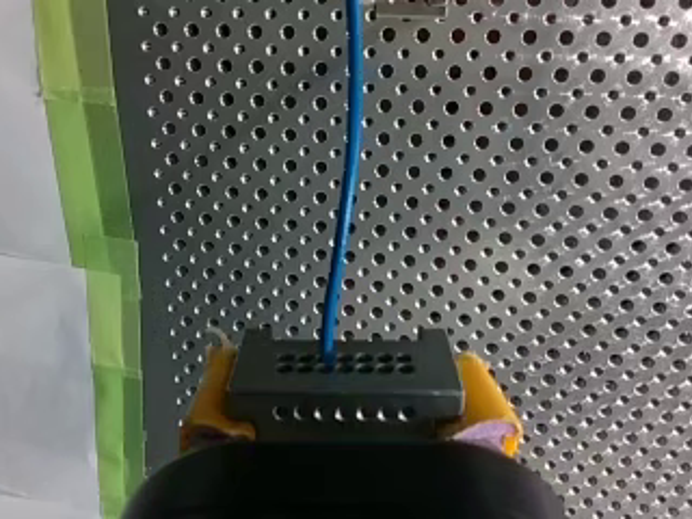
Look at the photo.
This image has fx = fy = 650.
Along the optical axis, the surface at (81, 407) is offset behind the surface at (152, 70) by 10.9 cm.
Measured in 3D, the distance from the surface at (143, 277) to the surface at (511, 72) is 28.4 cm.
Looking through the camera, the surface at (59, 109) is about 43.2 cm away.
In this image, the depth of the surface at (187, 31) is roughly 40.2 cm.
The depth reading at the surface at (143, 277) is 46.8 cm.
